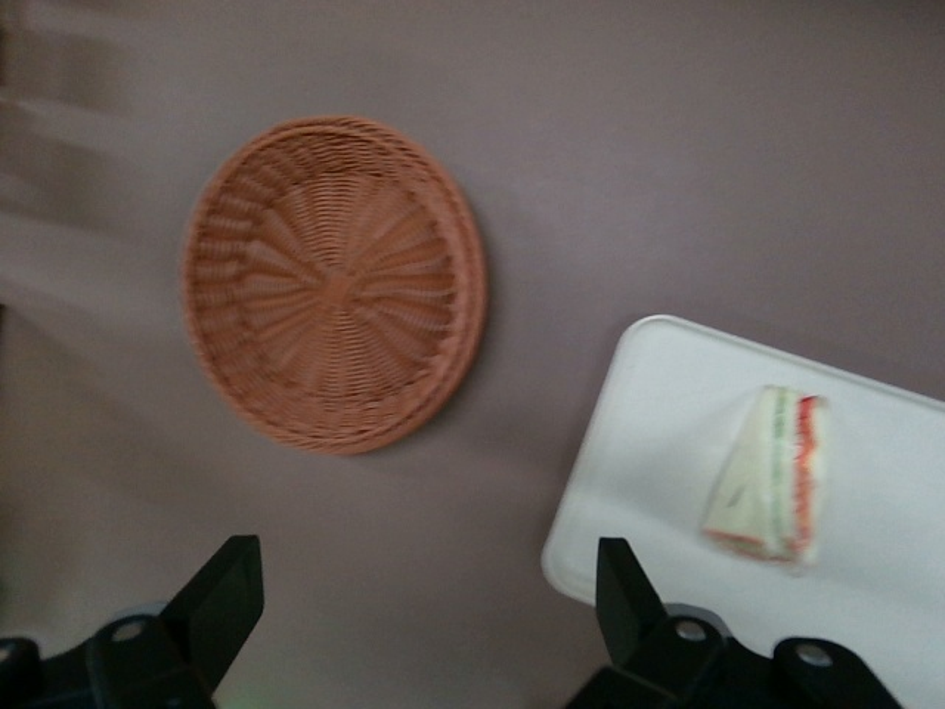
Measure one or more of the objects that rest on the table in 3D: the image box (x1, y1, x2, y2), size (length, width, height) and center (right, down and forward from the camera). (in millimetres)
- round wicker basket: [183, 117, 486, 453]; [282, 281, 58]; [-123, -59, 525] mm

